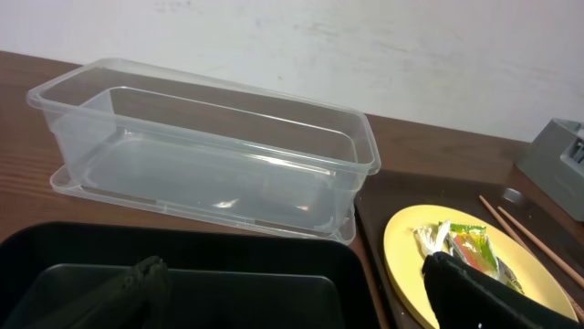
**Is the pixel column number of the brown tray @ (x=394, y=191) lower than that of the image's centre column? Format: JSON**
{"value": "no"}

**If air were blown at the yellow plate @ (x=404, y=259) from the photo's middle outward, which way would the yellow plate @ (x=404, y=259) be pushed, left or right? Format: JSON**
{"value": "right"}

